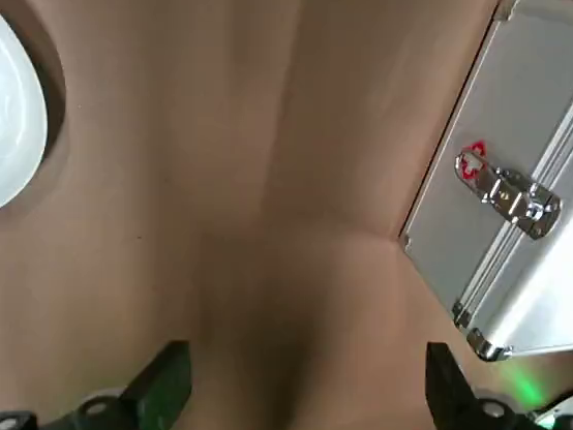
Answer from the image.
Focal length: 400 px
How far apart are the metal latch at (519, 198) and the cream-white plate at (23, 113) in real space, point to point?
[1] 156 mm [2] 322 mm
[2]
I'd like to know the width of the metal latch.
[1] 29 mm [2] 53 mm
[1]
